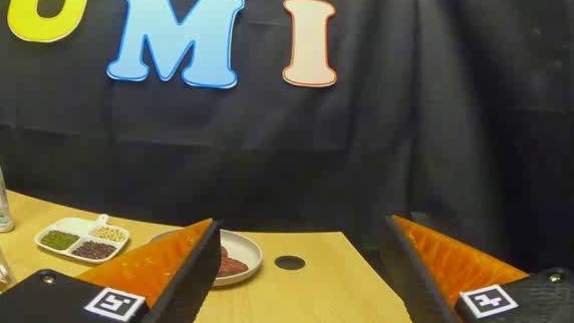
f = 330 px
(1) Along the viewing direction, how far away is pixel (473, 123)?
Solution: About 73.6 centimeters
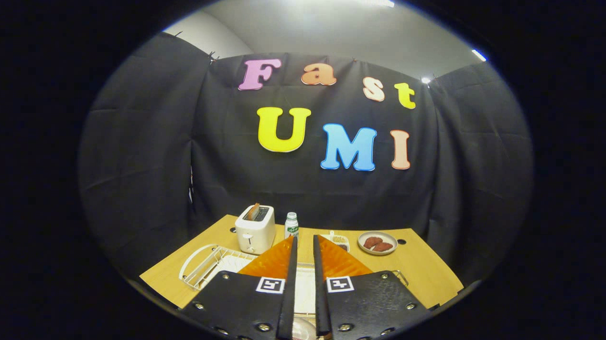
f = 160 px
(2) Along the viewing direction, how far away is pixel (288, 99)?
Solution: About 89.8 centimeters
